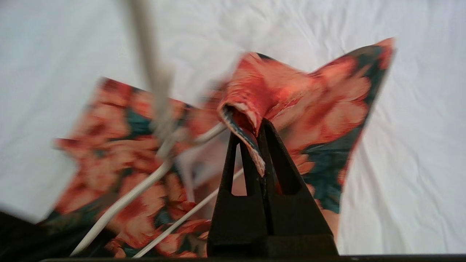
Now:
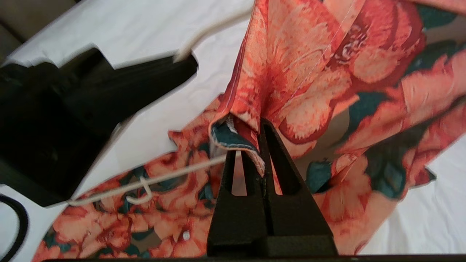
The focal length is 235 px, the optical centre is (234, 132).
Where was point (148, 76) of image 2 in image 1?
moved
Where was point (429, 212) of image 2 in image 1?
[416, 194]
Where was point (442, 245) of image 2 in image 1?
[434, 226]
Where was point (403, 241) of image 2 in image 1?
[396, 233]
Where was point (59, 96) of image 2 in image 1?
out of view
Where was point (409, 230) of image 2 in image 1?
[400, 219]
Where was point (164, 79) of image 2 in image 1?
moved
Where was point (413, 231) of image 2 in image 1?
[404, 220]
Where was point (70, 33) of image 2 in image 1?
out of view
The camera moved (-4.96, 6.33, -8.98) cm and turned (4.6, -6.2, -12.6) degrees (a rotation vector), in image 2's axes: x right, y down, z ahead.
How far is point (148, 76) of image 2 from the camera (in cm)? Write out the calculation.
In image 1: it moved, so can't triangulate
Depth ~ 13.4 cm
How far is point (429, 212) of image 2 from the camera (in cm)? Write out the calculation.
In image 1: (416, 194)
Lens distortion: small
Without the rotation = (416, 194) rotated by (-4.6, 6.2, 12.6) degrees = (444, 268)
Parallax in y = 268 - 212 = 56 px
Pixels from centre = 268 - 132 = 136 px
Depth = (focal length * move down - pixels from centre * move ahead) / parallax = (235 * 6.33 - 136 * (-8.98)) / 56 = (1487.55 - (-1221.28)) / 56 = 2708.83 / 56 = 48.4 cm
